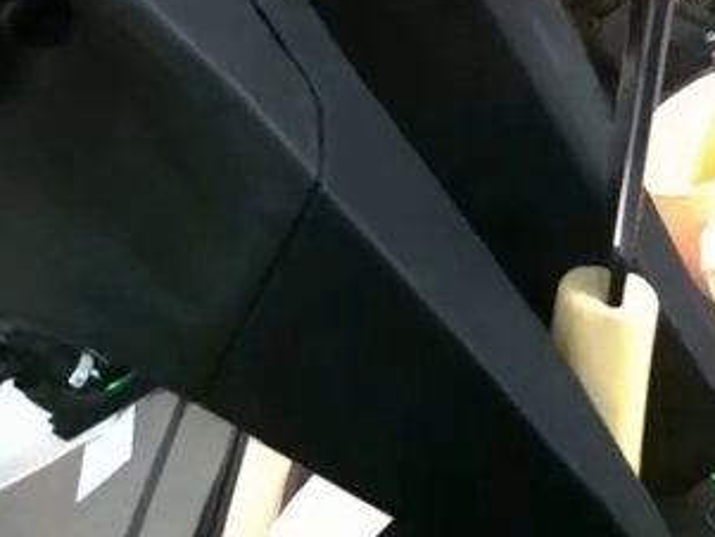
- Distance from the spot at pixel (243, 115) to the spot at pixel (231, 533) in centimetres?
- 48.1 cm.
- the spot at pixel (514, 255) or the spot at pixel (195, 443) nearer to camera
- The spot at pixel (514, 255).
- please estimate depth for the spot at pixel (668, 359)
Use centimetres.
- 7.2 cm.
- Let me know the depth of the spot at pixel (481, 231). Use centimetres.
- 8.6 cm.
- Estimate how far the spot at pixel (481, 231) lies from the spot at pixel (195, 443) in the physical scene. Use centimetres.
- 282.3 cm.
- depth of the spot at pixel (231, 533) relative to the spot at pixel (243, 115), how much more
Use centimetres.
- 44.1 cm.
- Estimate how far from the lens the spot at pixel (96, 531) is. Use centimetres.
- 278.7 cm.
